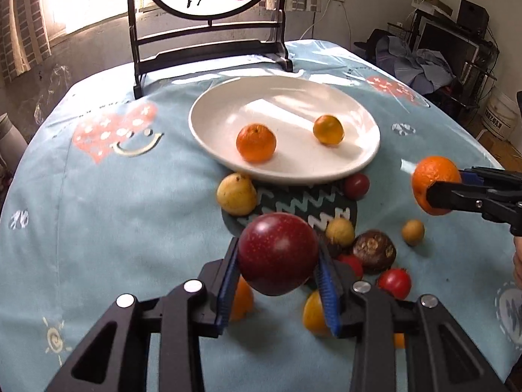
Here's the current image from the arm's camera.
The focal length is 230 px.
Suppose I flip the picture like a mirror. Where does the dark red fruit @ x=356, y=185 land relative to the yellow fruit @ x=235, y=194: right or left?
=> left
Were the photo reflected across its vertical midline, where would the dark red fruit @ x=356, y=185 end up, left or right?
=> left
